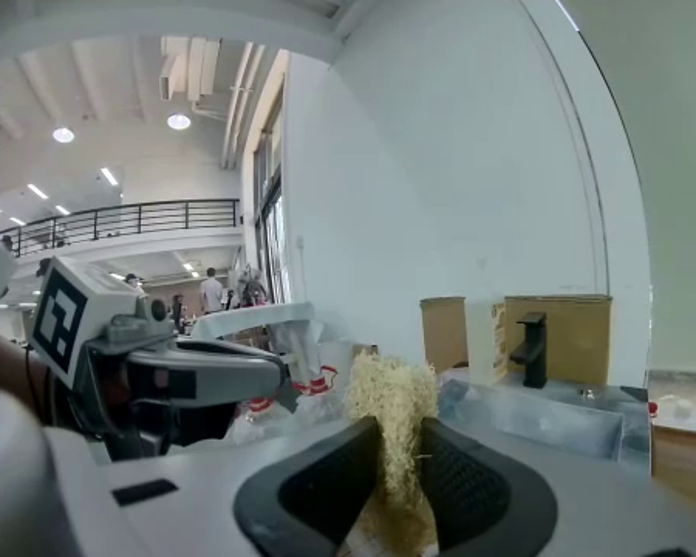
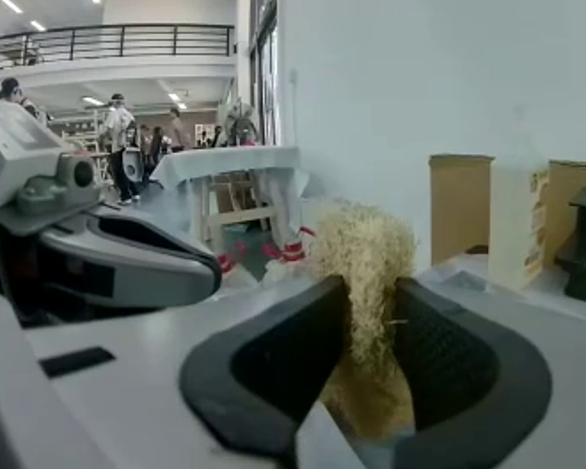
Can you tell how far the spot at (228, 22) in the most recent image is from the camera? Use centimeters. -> I'd estimate 468.2 cm.
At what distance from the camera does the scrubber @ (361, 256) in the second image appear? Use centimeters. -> 10.1 cm, roughly.
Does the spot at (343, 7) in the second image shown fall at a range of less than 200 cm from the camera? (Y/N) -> Y
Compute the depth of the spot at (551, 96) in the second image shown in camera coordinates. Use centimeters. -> I'd say 30.1 cm.
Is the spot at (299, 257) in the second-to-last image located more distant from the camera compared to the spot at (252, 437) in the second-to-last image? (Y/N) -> Y
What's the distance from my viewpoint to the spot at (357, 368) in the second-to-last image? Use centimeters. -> Maybe 12.1 cm.
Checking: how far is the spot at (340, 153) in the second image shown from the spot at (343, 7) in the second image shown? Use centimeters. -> That's roughly 69.0 cm.
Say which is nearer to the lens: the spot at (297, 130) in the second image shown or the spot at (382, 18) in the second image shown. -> It looks like the spot at (382, 18) in the second image shown is nearer.
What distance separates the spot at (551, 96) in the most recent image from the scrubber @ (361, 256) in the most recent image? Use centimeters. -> I get 54.6 cm.
